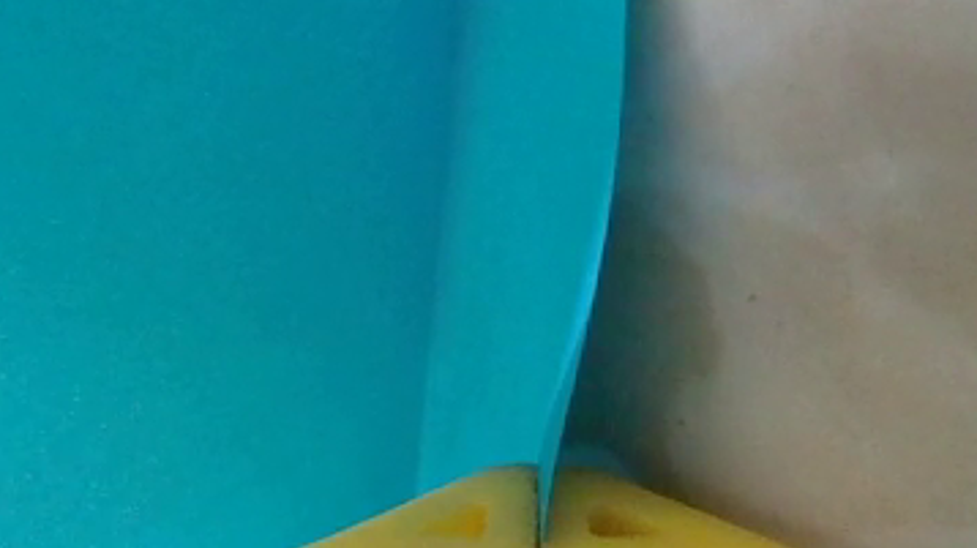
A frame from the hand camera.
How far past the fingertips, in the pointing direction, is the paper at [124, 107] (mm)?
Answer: roughly 23 millimeters
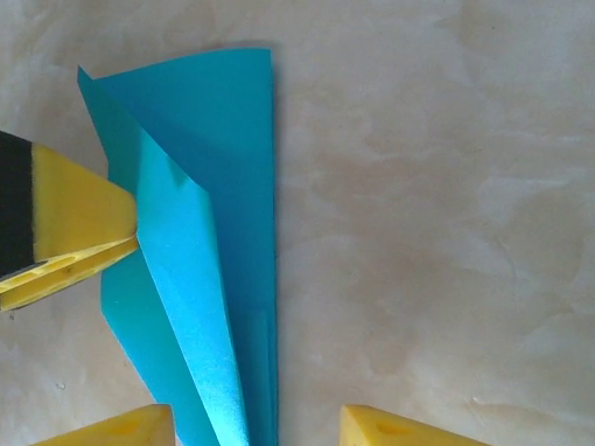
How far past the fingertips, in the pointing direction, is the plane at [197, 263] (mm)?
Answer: roughly 72 millimeters
